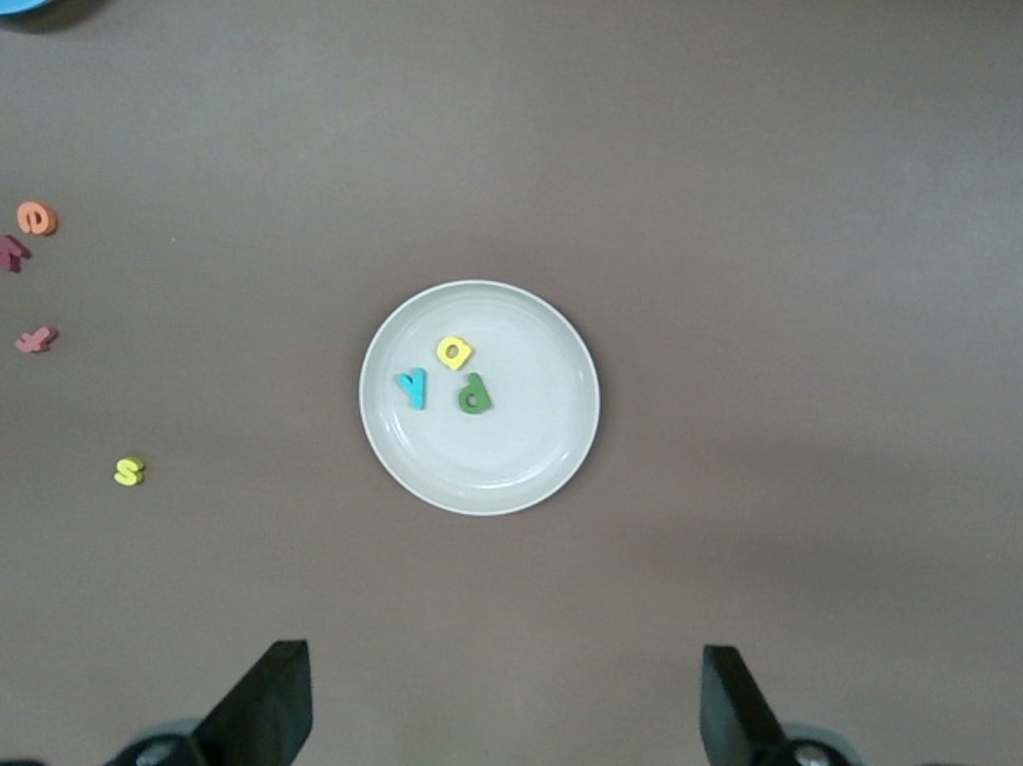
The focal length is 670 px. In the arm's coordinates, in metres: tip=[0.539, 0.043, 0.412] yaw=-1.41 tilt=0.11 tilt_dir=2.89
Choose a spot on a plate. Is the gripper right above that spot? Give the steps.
Plate: at (470, 452)
Going straight down, the gripper lands at: (560, 382)
Gap right in the picture ≈ -0.080 m
Gap up in the picture ≈ -0.062 m
Picture right, in the arm's axes = (cos(yaw), sin(yaw)) = (cos(-1.41), sin(-1.41)) = (0.160, -0.987)
Picture up, in the arm's axes = (-sin(yaw), cos(yaw)) = (0.987, 0.160)
Move = gap right * picture right + gap up * picture up = -0.080 * (0.160, -0.987) + (-0.062) * (0.987, 0.160) = (-0.074, 0.069) m
Target = tip + move = (0.539, 0.043) + (-0.074, 0.069) = (0.465, 0.112) m
Distance to move = sqrt((-0.074)^2 + 0.069^2) = 0.101 m
Lined up (within 0.02 m)? 0.101 >= 0.02, so no
